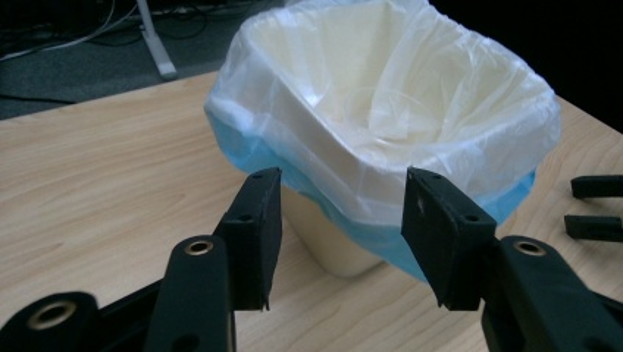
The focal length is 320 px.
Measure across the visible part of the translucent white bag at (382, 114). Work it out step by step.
Actual size ≈ 22.7 cm
Endpoints: (242, 25), (519, 202)
Size in pixels = sqrt((519 - 242)^2 + (202 - 25)^2) = 329 px
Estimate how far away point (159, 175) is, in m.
0.30
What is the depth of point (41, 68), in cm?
138.5
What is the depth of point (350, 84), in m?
0.30
